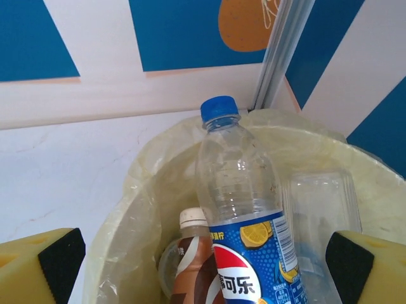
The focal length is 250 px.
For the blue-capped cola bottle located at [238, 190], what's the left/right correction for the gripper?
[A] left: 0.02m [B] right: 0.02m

B

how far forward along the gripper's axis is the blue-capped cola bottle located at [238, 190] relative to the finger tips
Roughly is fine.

0.07m

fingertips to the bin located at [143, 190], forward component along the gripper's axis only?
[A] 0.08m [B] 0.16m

A

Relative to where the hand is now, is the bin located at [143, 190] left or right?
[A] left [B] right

A

